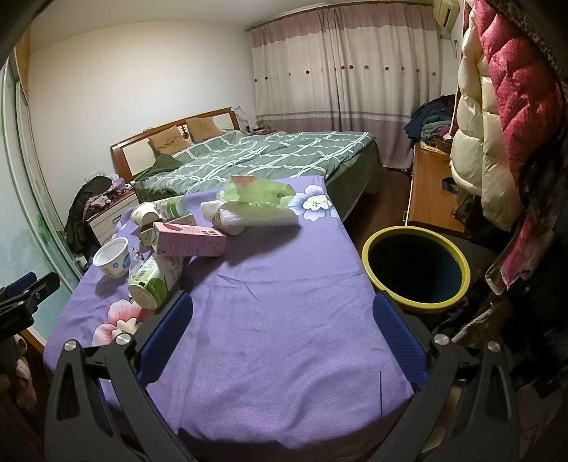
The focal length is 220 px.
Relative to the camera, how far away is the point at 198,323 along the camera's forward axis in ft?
0.851

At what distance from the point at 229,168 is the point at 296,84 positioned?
2356mm

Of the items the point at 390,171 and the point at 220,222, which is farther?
the point at 390,171

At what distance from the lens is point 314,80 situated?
8.590 feet

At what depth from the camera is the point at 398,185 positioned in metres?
2.330

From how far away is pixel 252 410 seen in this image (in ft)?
0.526

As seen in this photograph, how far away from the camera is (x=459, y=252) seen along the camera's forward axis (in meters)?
0.346

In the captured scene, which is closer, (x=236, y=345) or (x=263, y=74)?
(x=236, y=345)

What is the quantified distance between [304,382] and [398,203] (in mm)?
2228

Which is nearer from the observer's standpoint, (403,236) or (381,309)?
(381,309)

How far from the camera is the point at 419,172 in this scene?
105.7cm

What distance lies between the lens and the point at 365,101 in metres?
2.425

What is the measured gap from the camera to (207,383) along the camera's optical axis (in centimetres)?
18.6

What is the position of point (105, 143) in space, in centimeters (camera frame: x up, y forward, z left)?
(96.1, 164.0, 190.0)

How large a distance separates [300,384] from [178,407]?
13.7cm

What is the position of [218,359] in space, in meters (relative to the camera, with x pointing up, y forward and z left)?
(-0.146, 0.213, 0.073)

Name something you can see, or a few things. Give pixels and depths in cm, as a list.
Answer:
- bottle (154, 280): 26.8 cm
- yellow-rimmed bin (416, 271): 45.9 cm
- wooden desk (430, 191): 84.5 cm

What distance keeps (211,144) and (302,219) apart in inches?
90.80
